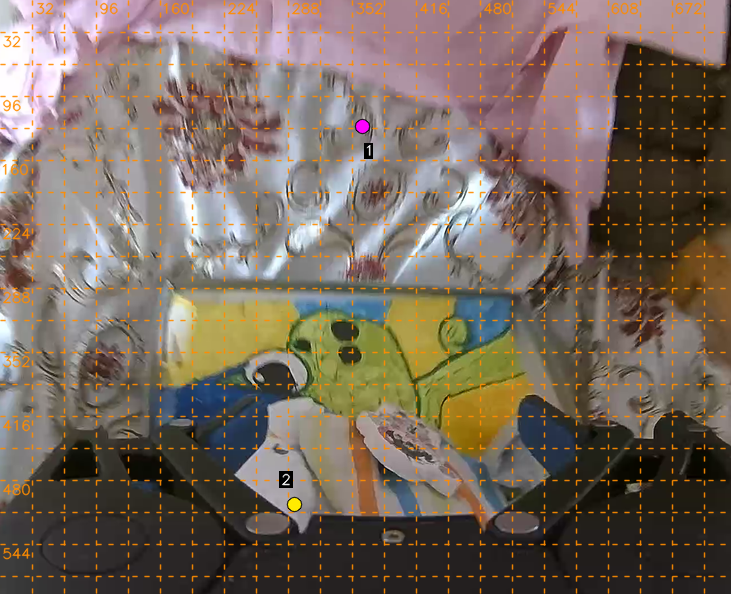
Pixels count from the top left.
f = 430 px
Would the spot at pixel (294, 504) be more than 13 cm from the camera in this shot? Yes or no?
Yes
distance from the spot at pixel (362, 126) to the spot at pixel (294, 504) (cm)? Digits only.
39.6
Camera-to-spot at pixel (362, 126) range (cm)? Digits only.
46.2
